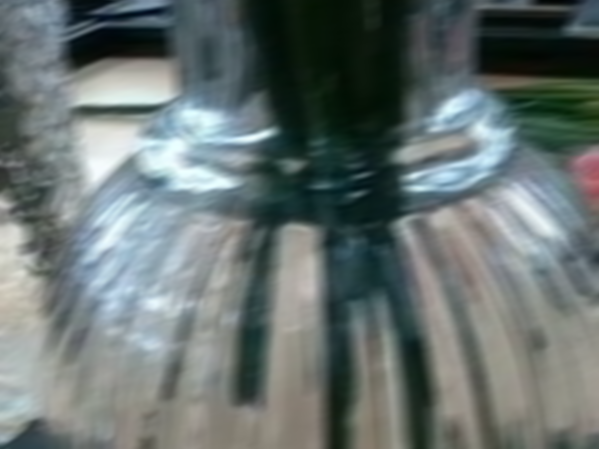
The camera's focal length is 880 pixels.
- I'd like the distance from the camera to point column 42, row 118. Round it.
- ~19 cm
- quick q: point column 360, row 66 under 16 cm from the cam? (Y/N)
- Y
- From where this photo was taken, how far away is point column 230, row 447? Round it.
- ~7 cm
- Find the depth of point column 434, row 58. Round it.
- ~8 cm
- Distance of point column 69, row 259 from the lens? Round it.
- ~9 cm
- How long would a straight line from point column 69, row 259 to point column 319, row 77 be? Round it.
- ~3 cm
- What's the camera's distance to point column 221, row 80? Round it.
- ~8 cm
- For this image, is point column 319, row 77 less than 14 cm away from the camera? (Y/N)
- Y
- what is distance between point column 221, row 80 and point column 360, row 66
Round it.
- ~1 cm
